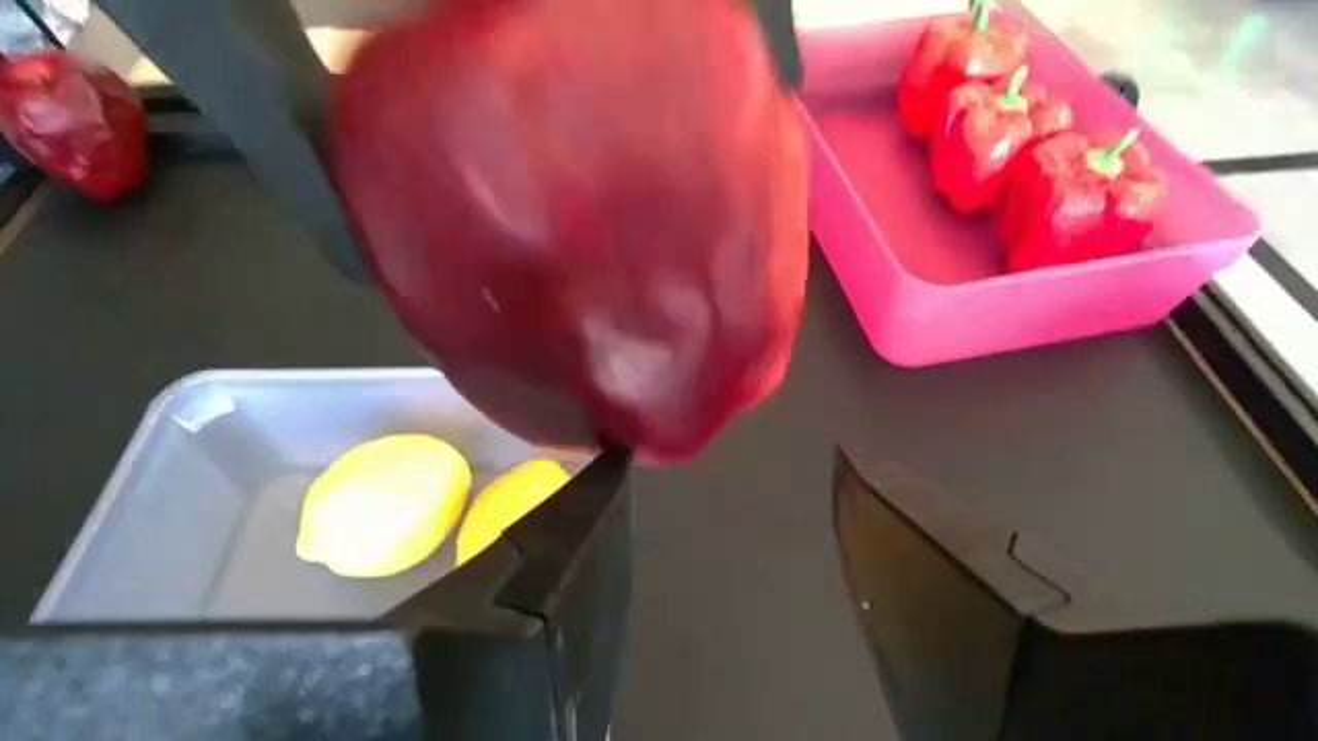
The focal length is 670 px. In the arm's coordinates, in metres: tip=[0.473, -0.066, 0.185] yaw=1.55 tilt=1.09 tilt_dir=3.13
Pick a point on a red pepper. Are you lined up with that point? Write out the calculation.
Red pepper: at (1003, 114)
Where the gripper would land if lowered straight down: (723, 483)
Offset right in the image ≈ 0.180 m
Offset up in the image ≈ 0.298 m
Image right, in the arm's axes = (cos(yaw), sin(yaw)) = (cos(1.55), sin(1.55)) = (0.021, 1.000)
Image up, in the arm's axes = (-sin(yaw), cos(yaw)) = (-1.000, 0.021)
Move = offset right * image right + offset up * image up = 0.180 * (0.021, 1.000) + 0.298 * (-1.000, 0.021) = (-0.294, 0.186) m
Target = tip + move = (0.473, -0.066) + (-0.294, 0.186) = (0.179, 0.120) m
Distance to move = sqrt((-0.294)^2 + 0.186^2) = 0.348 m
Lined up (within 0.02 m)? 0.348 >= 0.02, so no
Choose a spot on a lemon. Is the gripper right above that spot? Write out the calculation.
Lemon: at (386, 497)
Where the gripper would land if lowered straight down: (723, 483)
Offset right in the image ≈ -0.118 m
Offset up in the image ≈ 0.077 m (measured in the arm's xy plane; from this camera angle, the point appears below the landing spot)
Image right, in the arm's axes = (cos(yaw), sin(yaw)) = (cos(1.55), sin(1.55)) = (0.021, 1.000)
Image up, in the arm's axes = (-sin(yaw), cos(yaw)) = (-1.000, 0.021)
Move = offset right * image right + offset up * image up = -0.118 * (0.021, 1.000) + 0.077 * (-1.000, 0.021) = (-0.079, -0.116) m
Target = tip + move = (0.473, -0.066) + (-0.079, -0.116) = (0.394, -0.182) m
Distance to move = sqrt((-0.079)^2 + (-0.116)^2) = 0.140 m
Lined up (within 0.02 m)? 0.140 >= 0.02, so no
